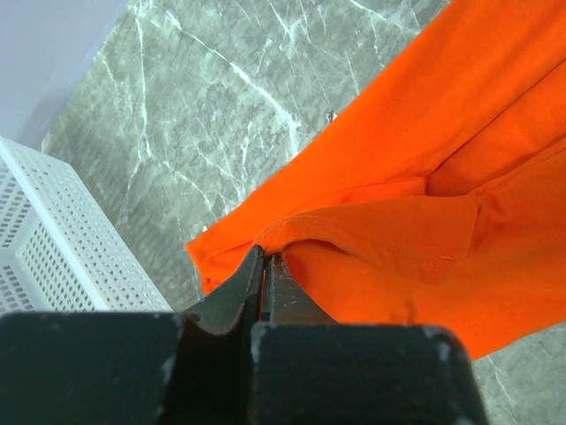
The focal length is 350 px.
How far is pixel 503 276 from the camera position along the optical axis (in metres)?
0.236

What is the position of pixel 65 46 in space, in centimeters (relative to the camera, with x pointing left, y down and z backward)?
(25.9, -20.2, -41.1)

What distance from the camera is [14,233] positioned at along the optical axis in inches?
19.53

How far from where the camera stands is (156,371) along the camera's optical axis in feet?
0.104

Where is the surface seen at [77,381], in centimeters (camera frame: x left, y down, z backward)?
(1.8, 1.5, -3.0)

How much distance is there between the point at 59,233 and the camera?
0.313m

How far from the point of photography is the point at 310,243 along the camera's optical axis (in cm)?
18.3

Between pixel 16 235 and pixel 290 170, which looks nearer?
pixel 290 170

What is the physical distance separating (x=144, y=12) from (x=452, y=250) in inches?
16.12

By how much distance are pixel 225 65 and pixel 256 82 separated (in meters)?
0.042

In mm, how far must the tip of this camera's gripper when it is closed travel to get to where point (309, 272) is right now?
52

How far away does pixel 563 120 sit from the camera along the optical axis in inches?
9.14

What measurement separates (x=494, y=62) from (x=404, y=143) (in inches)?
3.18

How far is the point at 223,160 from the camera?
14.12 inches

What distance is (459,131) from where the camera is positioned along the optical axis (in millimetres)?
253

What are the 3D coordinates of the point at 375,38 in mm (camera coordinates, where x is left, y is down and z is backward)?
(-79, -148, -288)

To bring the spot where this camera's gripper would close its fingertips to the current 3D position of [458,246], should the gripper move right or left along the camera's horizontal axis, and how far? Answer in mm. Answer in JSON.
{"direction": "right", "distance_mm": 127}

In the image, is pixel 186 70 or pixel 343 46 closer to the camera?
pixel 343 46

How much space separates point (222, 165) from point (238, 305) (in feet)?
0.944

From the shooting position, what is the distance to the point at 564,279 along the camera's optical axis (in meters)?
0.225

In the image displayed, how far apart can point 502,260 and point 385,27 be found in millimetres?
205

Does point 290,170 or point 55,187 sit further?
point 55,187

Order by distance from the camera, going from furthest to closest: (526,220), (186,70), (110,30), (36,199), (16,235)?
(16,235)
(110,30)
(186,70)
(36,199)
(526,220)

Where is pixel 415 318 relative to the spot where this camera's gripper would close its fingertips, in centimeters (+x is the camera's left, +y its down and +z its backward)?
(-10.5, 5.9, -10.7)

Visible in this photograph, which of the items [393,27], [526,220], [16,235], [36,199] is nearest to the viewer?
[526,220]

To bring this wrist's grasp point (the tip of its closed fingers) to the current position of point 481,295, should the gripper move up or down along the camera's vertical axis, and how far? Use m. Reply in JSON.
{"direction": "down", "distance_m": 0.040}

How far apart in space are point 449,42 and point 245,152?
19.7 centimetres
